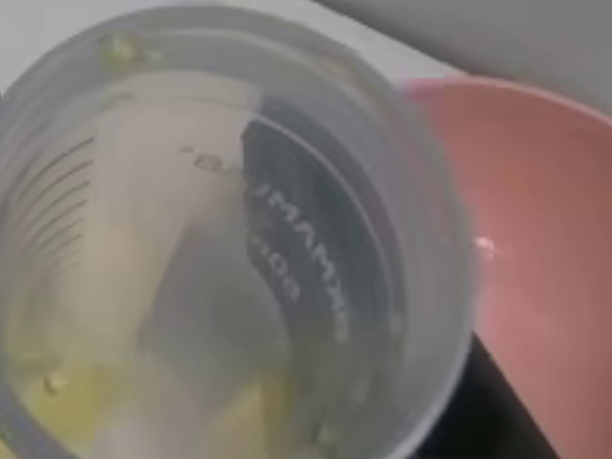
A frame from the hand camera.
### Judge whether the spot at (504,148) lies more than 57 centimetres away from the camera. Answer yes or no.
No.

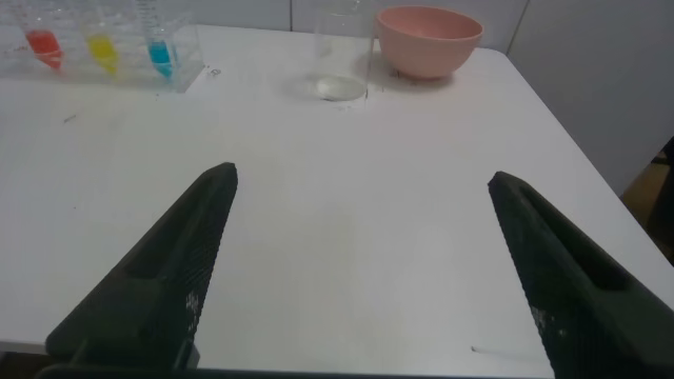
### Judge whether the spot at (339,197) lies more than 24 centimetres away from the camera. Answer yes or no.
Yes.

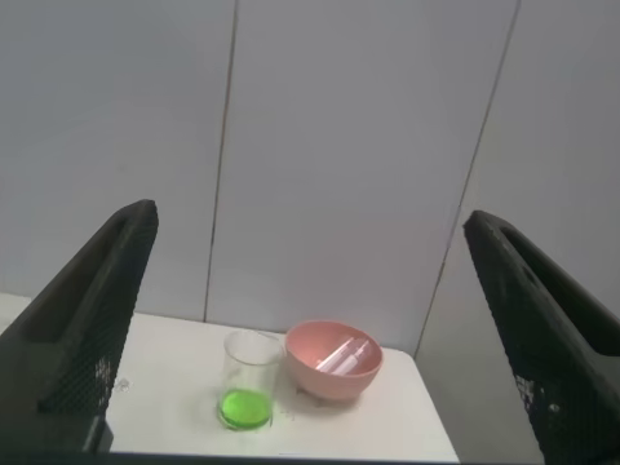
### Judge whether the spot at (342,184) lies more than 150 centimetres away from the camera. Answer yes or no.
No.

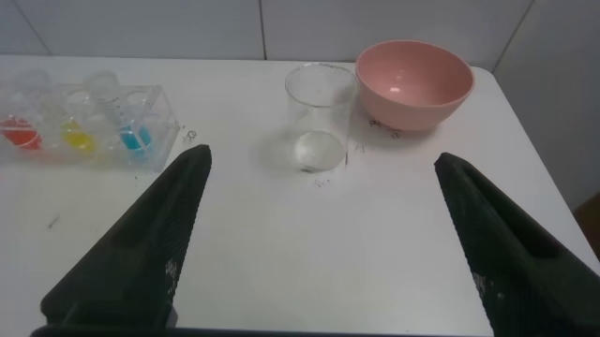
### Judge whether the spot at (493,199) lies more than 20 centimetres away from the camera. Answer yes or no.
No.

